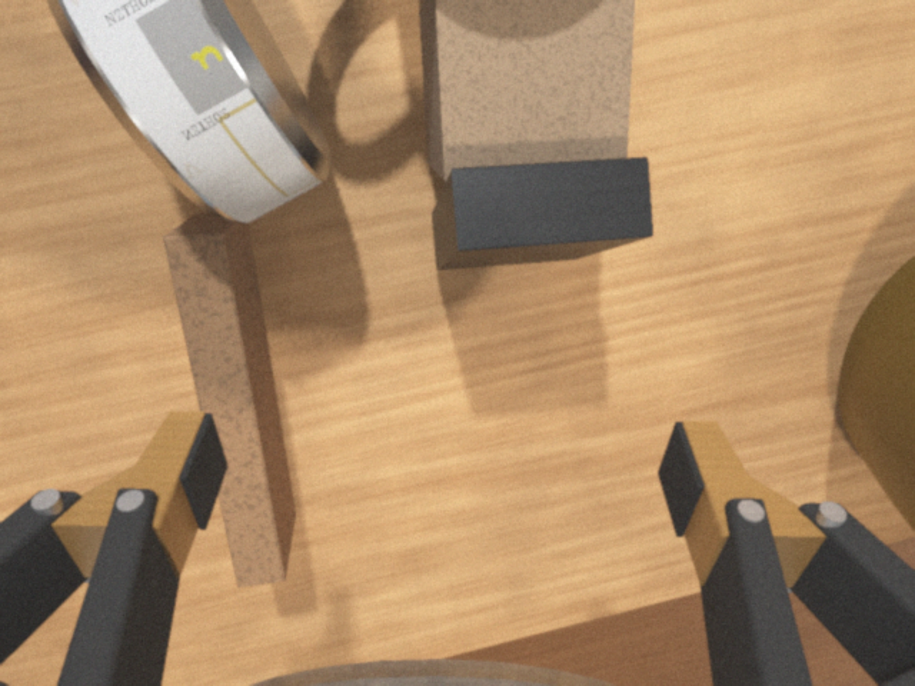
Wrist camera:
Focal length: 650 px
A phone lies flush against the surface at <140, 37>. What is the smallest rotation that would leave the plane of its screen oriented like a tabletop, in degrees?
approx. 6°
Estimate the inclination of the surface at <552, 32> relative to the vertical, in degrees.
approx. 90°
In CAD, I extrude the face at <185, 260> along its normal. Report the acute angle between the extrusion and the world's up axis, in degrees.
approx. 0°
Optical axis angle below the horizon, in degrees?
approx. 68°
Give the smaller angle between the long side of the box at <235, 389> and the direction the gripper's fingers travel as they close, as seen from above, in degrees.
approx. 86°
